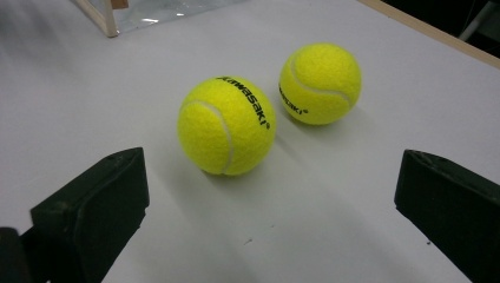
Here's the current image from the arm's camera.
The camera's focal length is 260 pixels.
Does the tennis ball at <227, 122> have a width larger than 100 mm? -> No.
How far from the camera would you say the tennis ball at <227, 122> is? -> Around 146 mm.
